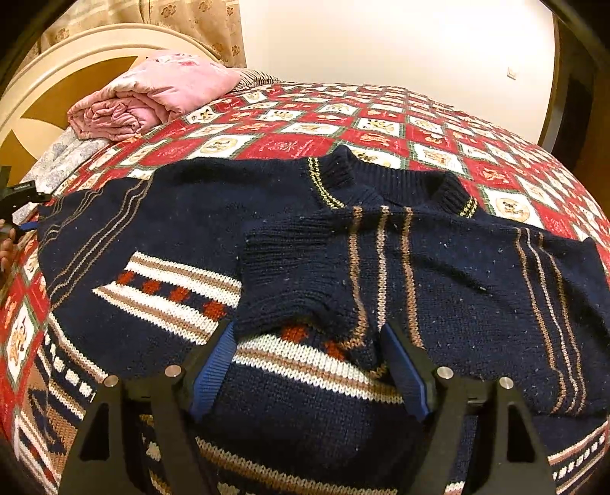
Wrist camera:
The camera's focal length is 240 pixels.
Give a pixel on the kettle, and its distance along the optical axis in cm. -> no kettle in view
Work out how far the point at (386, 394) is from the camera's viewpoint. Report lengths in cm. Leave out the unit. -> 9.0
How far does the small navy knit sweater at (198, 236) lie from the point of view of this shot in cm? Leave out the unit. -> 15.0
